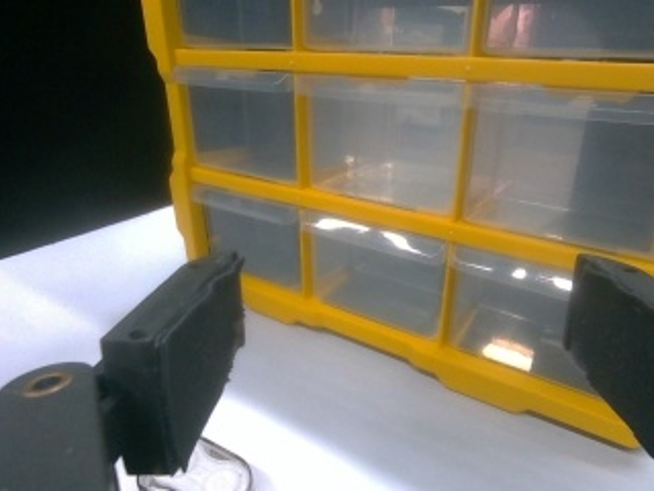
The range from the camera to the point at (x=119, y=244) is 53.5 cm.
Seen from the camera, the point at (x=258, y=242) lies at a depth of 39.0 cm.
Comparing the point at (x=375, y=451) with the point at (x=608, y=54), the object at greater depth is the point at (x=375, y=451).
